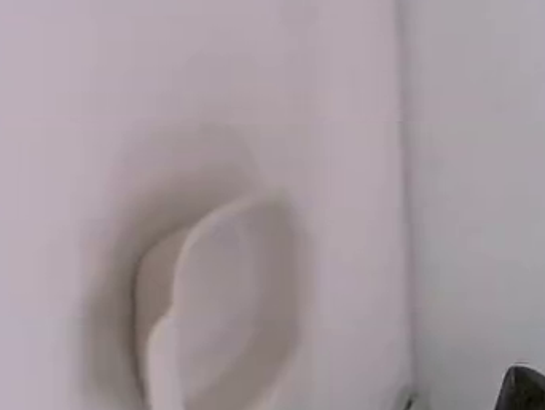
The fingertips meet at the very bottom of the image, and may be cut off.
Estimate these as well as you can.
Prompt: Compute the distance along the gripper's forward axis from the finger tips to the bowl seen at x=217, y=316. In centimetres, please. Write numbers in words.
Response: twenty-nine centimetres

Prompt: left or right for the bowl seen at x=217, y=316
Response: right

